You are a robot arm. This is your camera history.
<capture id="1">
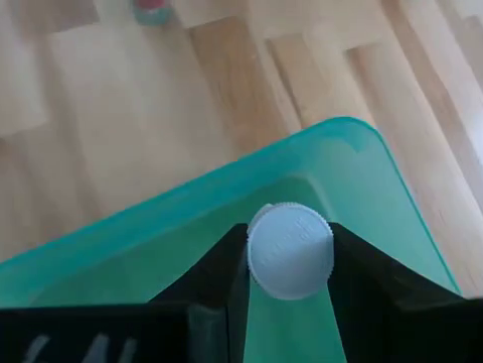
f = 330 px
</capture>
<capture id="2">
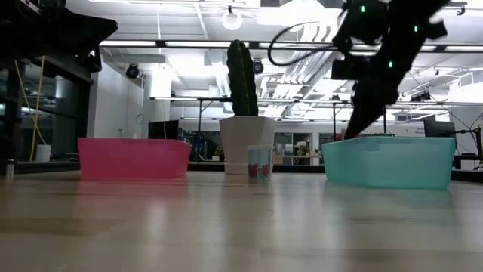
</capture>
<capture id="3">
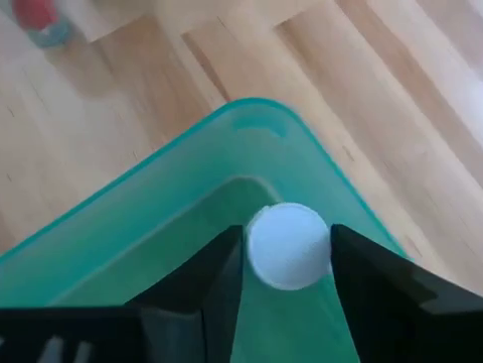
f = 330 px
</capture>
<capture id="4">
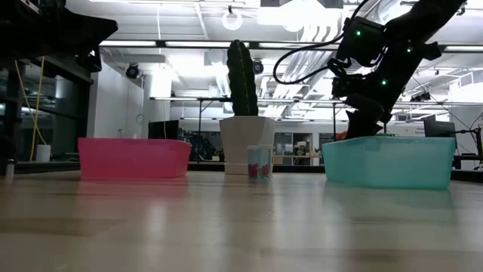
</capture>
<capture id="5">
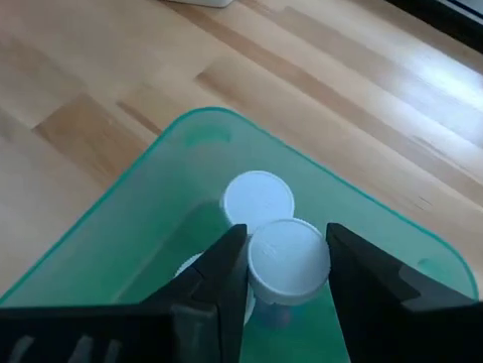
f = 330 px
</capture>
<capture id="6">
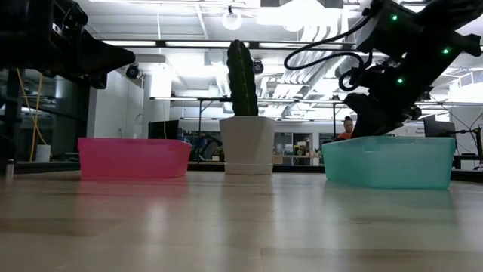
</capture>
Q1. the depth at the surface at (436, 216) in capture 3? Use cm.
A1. 16.4

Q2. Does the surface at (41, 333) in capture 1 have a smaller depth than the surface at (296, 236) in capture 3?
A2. Yes

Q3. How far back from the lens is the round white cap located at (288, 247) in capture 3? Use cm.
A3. 9.4

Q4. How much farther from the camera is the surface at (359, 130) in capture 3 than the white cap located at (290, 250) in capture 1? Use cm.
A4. 8.3

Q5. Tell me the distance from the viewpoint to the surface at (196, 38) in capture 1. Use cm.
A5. 19.9

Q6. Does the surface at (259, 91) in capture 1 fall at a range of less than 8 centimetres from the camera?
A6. No

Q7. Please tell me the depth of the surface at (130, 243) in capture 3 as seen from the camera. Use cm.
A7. 15.8

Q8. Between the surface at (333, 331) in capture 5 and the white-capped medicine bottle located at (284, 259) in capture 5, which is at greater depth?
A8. surface at (333, 331) in capture 5

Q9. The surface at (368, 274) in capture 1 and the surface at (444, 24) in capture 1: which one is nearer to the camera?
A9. surface at (368, 274) in capture 1

